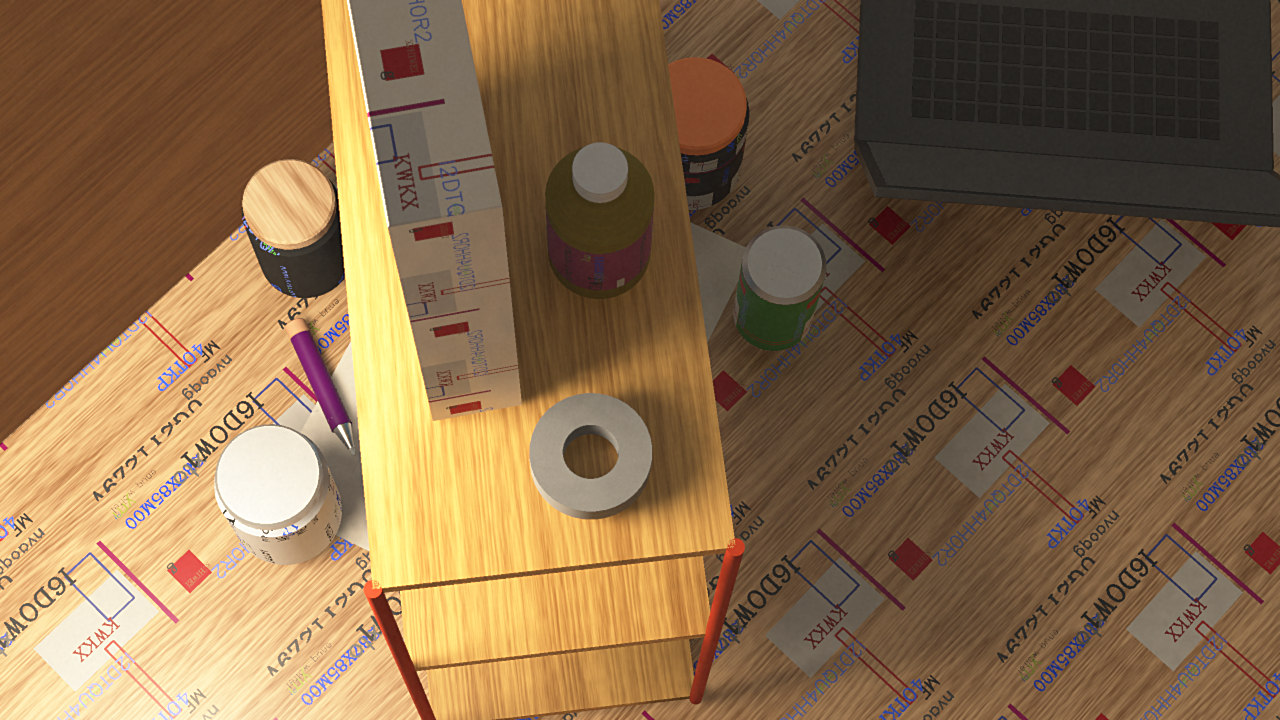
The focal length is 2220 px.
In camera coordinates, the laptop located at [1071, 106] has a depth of 1.90 metres.
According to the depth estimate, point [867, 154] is 1.81 metres from the camera.
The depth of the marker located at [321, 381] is 1.80 metres.
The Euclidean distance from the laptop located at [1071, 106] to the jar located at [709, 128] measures 0.34 metres.
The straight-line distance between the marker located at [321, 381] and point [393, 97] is 0.81 metres.
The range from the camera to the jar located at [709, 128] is 1.76 metres.
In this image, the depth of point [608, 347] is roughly 1.30 metres.
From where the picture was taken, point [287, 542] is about 1.70 metres away.
